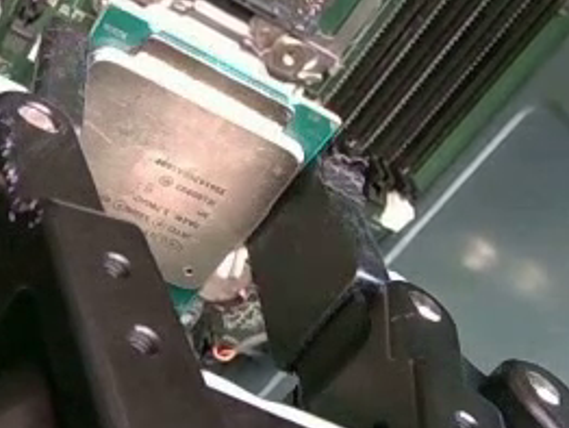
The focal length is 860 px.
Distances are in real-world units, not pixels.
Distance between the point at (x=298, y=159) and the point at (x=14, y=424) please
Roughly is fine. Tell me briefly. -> approx 4 inches
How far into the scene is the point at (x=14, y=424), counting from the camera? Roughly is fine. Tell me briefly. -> 3 inches from the camera.
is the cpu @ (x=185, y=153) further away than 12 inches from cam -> no
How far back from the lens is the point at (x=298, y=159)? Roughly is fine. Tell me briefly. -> 6 inches, roughly.
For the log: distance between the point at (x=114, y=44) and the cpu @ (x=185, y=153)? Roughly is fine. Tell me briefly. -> 1 inch
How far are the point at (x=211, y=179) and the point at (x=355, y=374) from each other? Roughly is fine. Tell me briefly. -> About 2 inches.
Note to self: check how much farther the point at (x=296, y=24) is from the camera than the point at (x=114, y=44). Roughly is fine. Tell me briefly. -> by 4 inches
